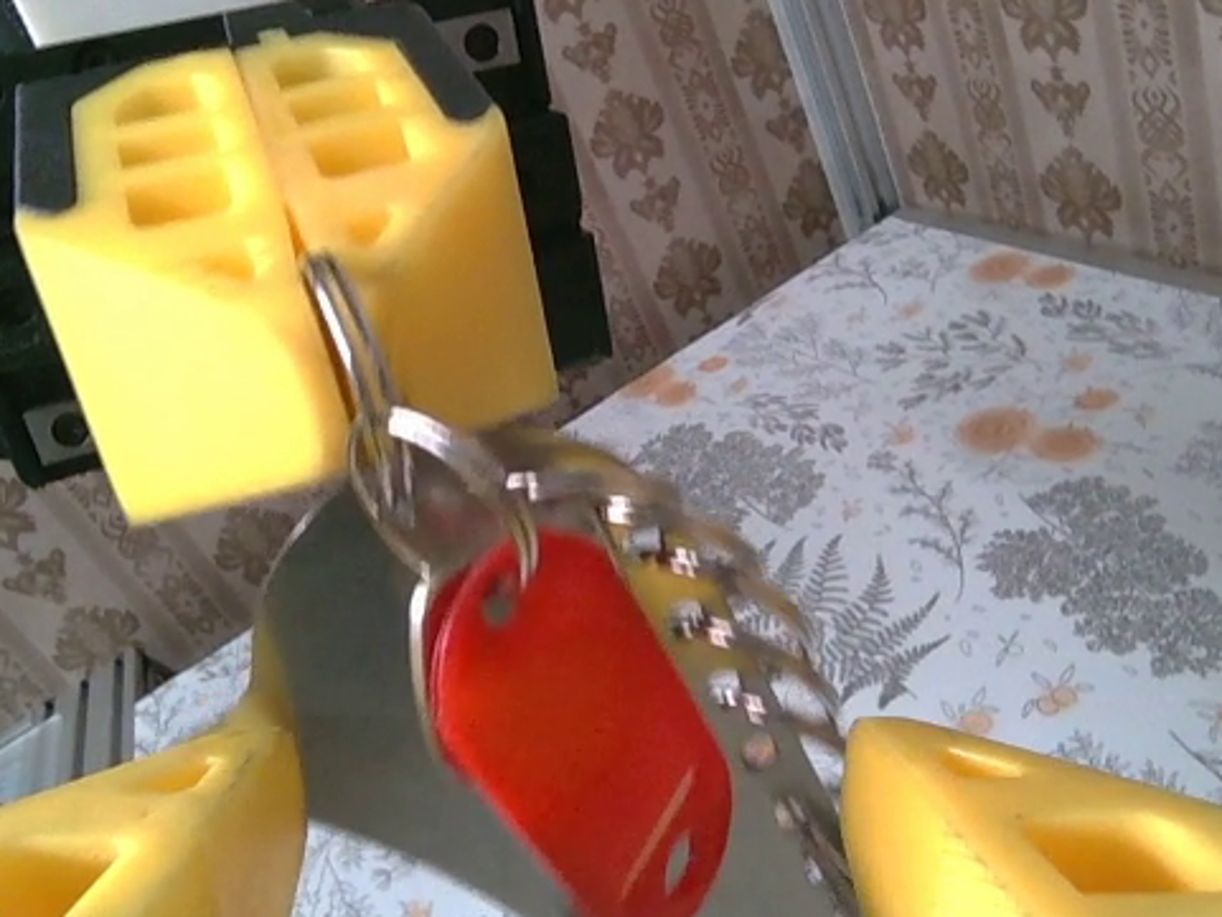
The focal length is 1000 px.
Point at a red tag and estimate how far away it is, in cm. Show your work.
Location: (562, 707)
Edge pixels: (491, 800), (682, 684)
Span in pixels = √((682 - 491)² + (800 - 684)²) = 223 px
Actual span ≈ 1.8 cm
Distance from the camera = focal length × actual span / span in pixels = 1000 × 1.8 / 223 = 8.1 cm
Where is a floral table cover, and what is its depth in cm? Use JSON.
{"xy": [1053, 494], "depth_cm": 50.6}
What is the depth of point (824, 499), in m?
0.579
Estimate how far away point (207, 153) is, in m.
0.105
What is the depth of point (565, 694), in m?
0.076
